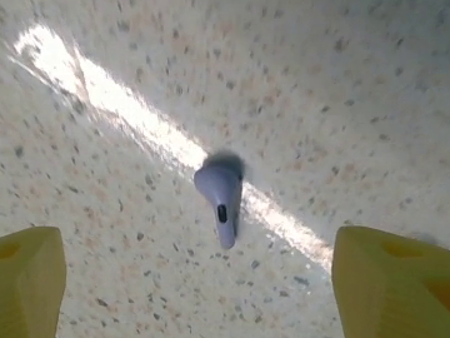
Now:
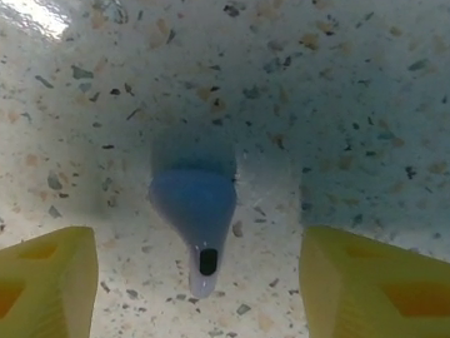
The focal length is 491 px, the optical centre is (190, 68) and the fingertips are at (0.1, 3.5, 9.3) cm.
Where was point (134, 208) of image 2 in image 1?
[190, 194]
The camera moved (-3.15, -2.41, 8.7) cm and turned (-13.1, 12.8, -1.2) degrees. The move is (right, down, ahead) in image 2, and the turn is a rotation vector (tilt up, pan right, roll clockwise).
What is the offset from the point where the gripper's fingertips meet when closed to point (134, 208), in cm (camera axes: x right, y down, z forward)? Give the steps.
Match in image 1: (190, 194)
Lens distortion: small
Without the rotation = (190, 194) rotated by (13.1, -12.8, 1.2) degrees = (78, 79)
Shift in y = 79 - 208 = -129 px
Pixels from centre = 79 - 68 = 11 px
Depth = (focal length × move down - pixels from centre × move ahead) / shift = (491 × (-2.41) - 11 × 8.7) / (-129) = (-1183.31 - 95.7) / (-129) = -1279.01 / (-129) = 9.9 cm
Right of the camera = (x - centre x) × depth / focal length = (134 - 190) × 9.9 / 491 = -1.1 cm
Down from the camera = (y - centre y) × depth / focal length = (208 - 68) × 9.9 / 491 = 2.8 cm
From the fingertips = (right, down, depth) - fingertips = (-1.1, 2.8, 9.9) - (0.1, 3.5, 9.3) = (-1.2, -0.7, 0.6) cm
Between the fingers? maybe
